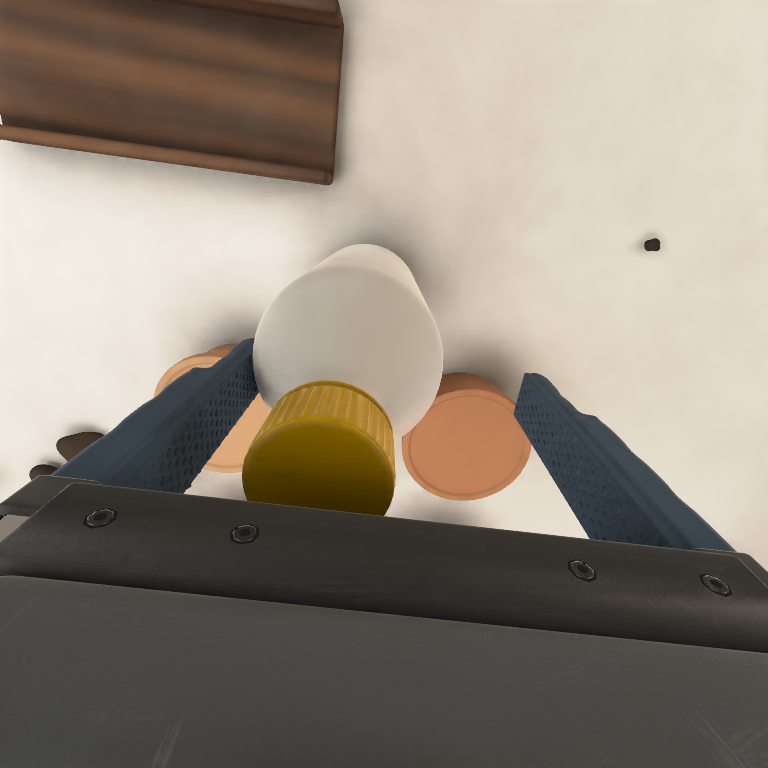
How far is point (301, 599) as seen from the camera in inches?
2.38

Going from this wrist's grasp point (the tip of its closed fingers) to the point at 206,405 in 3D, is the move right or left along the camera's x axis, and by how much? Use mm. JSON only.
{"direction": "left", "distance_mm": 64}

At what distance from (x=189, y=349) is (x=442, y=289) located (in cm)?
22.8

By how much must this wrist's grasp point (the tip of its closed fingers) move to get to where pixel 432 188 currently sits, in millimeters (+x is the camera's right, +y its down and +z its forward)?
(32, -146, 104)

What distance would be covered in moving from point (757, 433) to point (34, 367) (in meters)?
0.672

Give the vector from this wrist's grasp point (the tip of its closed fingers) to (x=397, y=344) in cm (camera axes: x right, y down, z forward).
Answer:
(0.0, -1.1, -5.9)

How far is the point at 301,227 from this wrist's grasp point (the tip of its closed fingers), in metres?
0.182

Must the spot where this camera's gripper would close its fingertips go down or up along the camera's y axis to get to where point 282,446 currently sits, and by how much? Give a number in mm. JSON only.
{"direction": "down", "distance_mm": 18}

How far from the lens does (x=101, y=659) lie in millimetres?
48

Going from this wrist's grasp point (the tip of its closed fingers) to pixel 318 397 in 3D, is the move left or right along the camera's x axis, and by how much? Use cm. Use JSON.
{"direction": "left", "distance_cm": 2.2}

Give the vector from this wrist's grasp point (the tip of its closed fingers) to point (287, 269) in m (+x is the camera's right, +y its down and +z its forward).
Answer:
(-0.084, -0.091, 0.129)

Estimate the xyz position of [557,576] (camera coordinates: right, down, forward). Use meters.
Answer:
(0.029, 0.033, 0.069)

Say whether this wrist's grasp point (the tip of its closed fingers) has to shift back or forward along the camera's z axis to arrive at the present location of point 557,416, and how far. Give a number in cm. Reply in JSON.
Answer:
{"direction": "back", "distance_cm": 4.5}

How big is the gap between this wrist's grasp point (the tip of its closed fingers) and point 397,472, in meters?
0.221

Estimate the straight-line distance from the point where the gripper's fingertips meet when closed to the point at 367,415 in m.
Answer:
0.105

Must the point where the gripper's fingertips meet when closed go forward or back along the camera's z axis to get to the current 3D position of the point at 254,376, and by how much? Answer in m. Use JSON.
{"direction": "back", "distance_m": 0.019}

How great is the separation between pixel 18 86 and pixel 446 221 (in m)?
0.315

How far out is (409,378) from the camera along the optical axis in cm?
15.0

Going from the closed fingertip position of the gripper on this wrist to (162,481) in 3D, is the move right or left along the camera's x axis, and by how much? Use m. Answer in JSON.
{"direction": "left", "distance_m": 0.065}

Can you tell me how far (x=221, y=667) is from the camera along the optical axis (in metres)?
0.049
